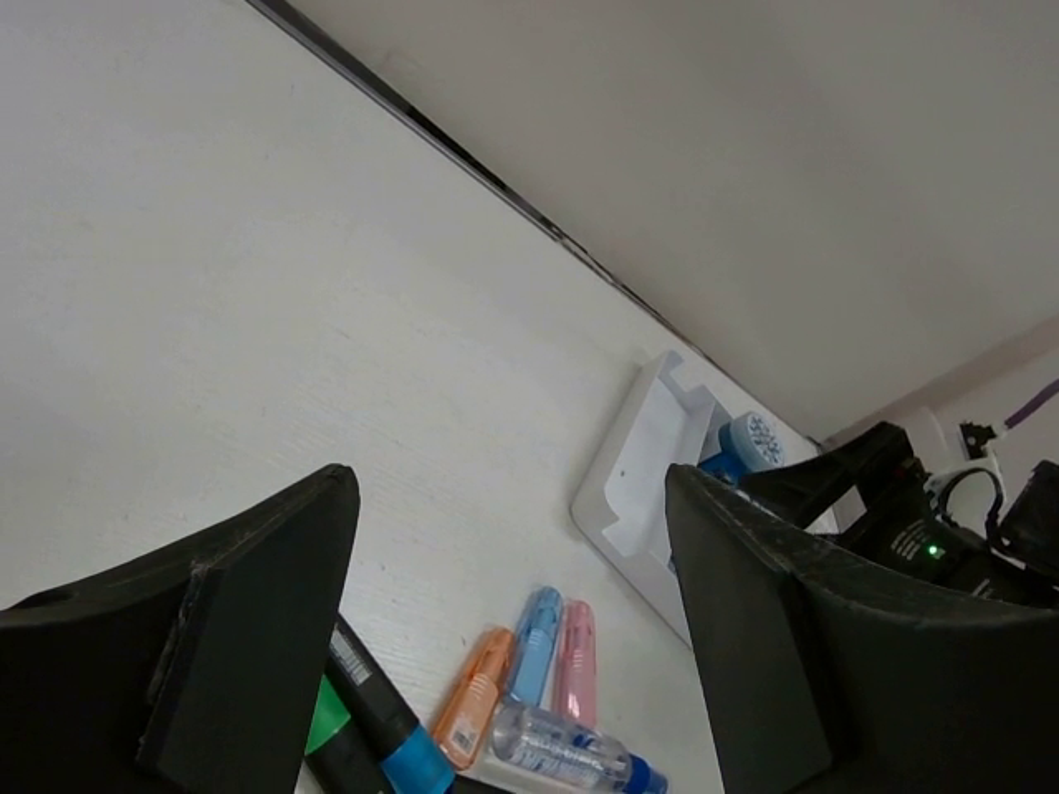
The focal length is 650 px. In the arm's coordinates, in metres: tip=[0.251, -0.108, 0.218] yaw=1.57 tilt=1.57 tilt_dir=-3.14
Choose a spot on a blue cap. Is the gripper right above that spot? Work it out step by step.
Blue cap: at (417, 768)
Going straight down, the gripper lands at: (195, 686)
Error right in the picture: about 0.108 m
Error up in the picture: about -0.020 m
Picture right, in the arm's axes = (cos(yaw), sin(yaw)) = (cos(1.57), sin(1.57)) = (0.001, 1.000)
Picture up, in the arm's axes = (-sin(yaw), cos(yaw)) = (-1.000, 0.001)
Move = error right * picture right + error up * picture up = 0.108 * (0.001, 1.000) + (-0.020) * (-1.000, 0.001) = (0.020, 0.108) m
Goal = tip + move = (0.251, -0.108) + (0.020, 0.108) = (0.271, 0.000) m
Distance to move = sqrt(0.020^2 + 0.108^2) = 0.110 m
Lined up (within 0.02 m)? 0.110 >= 0.02, so no
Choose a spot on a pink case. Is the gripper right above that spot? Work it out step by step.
Pink case: at (575, 660)
Going straight down, the gripper lands at: (195, 686)
Error right in the picture: about 0.220 m
Error up in the picture: about 0.055 m
Picture right, in the arm's axes = (cos(yaw), sin(yaw)) = (cos(1.57), sin(1.57)) = (0.001, 1.000)
Picture up, in the arm's axes = (-sin(yaw), cos(yaw)) = (-1.000, 0.001)
Move = error right * picture right + error up * picture up = 0.220 * (0.001, 1.000) + 0.055 * (-1.000, 0.001) = (-0.055, 0.220) m
Goal = tip + move = (0.251, -0.108) + (-0.055, 0.220) = (0.196, 0.112) m
Distance to move = sqrt((-0.055)^2 + 0.220^2) = 0.227 m
Lined up (within 0.02 m)? 0.227 >= 0.02, so no
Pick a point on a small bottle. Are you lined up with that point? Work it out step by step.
Small bottle: at (535, 740)
Going straight down, the gripper lands at: (195, 686)
Error right in the picture: about 0.177 m
Error up in the picture: about 0.000 m
Picture right, in the arm's axes = (cos(yaw), sin(yaw)) = (cos(1.57), sin(1.57)) = (0.001, 1.000)
Picture up, in the arm's axes = (-sin(yaw), cos(yaw)) = (-1.000, 0.001)
Move = error right * picture right + error up * picture up = 0.177 * (0.001, 1.000) + 0.000 * (-1.000, 0.001) = (0.000, 0.177) m
Goal = tip + move = (0.251, -0.108) + (0.000, 0.177) = (0.251, 0.069) m
Distance to move = sqrt(0.000^2 + 0.177^2) = 0.177 m
Lined up (within 0.02 m)? 0.177 >= 0.02, so no
